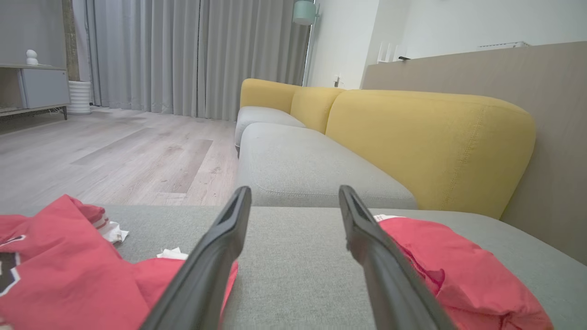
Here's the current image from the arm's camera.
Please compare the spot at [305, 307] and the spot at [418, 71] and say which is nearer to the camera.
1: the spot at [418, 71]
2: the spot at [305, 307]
2
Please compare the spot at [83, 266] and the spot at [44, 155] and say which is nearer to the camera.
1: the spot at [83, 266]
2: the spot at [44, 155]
1
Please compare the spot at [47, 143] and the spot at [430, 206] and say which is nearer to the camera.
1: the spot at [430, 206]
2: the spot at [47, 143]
1
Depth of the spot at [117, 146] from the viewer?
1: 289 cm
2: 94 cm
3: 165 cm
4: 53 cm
3
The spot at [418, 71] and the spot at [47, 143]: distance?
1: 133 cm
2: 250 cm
2
